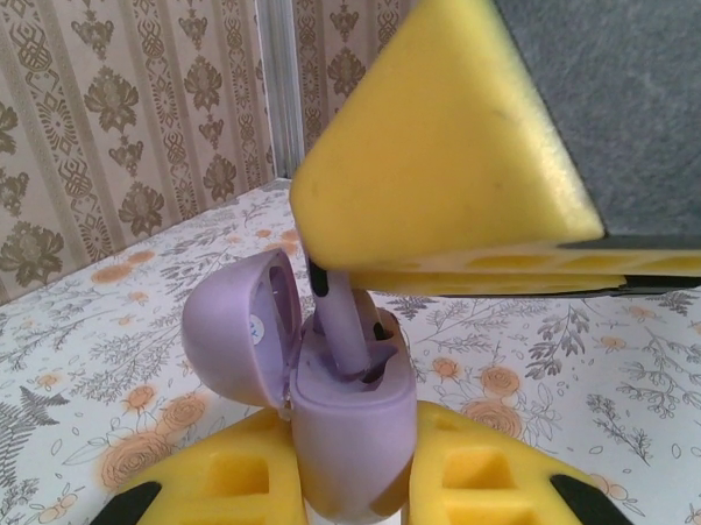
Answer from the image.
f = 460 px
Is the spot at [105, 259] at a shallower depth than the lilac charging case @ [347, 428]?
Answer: No.
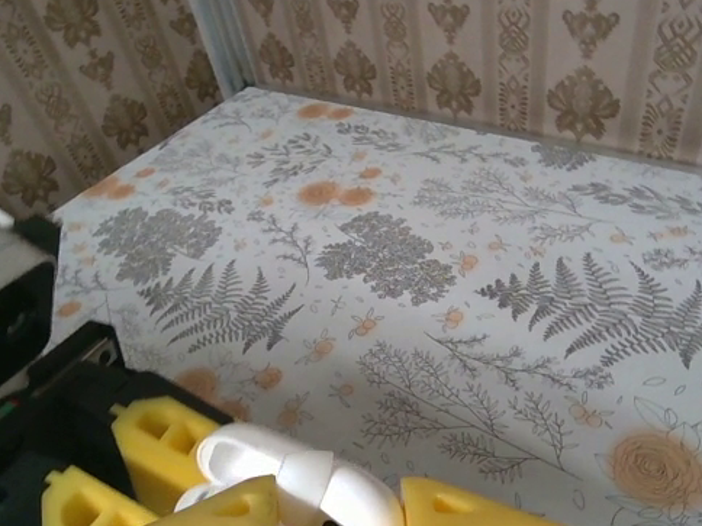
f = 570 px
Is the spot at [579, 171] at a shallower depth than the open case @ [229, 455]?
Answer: No.
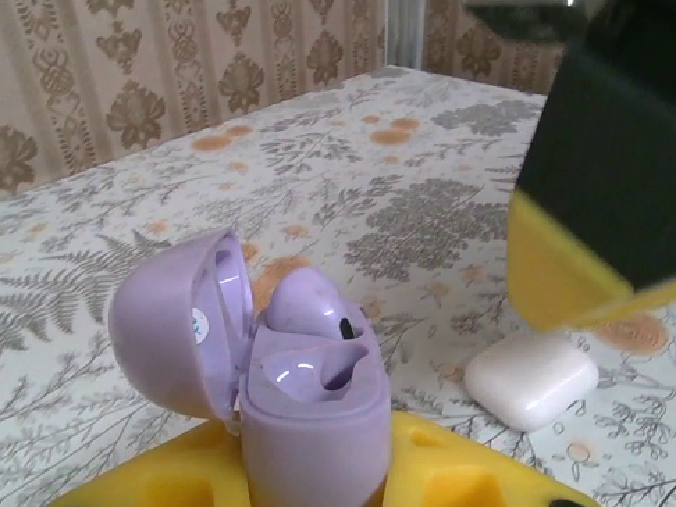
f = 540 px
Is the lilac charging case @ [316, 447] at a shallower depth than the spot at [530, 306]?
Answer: Yes.
